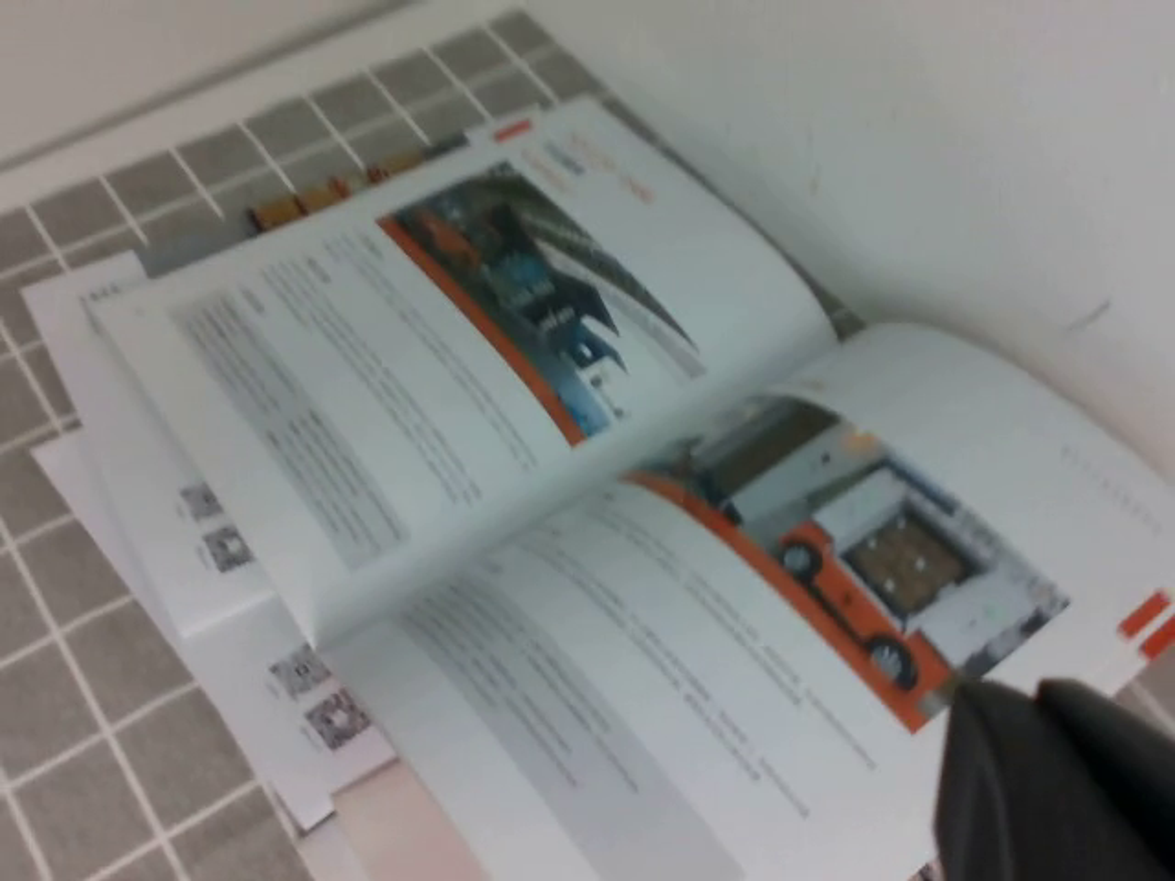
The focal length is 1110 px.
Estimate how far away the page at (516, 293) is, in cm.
54.4
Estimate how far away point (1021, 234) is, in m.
0.46
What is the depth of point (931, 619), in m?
0.41
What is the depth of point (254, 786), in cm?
42.0
